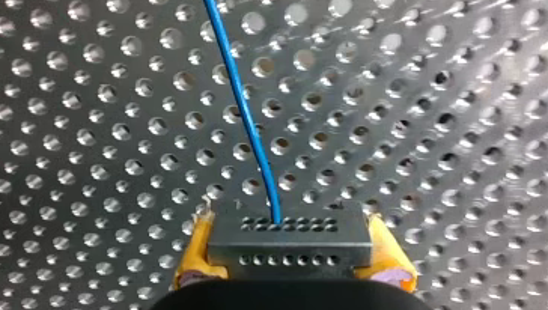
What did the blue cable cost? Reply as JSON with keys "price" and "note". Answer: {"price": null, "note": "can't tell the price from the photo"}
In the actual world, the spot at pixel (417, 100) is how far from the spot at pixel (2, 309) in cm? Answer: I'd say 28.6 centimetres.
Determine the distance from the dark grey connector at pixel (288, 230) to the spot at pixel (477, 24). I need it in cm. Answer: Somewhere around 14.2 centimetres.
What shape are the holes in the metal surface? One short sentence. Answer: The holes are round.
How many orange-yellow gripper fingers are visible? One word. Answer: Two
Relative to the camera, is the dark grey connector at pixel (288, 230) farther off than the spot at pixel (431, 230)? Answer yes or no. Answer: No
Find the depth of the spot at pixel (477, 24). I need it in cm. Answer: Somewhere near 19.9 centimetres.
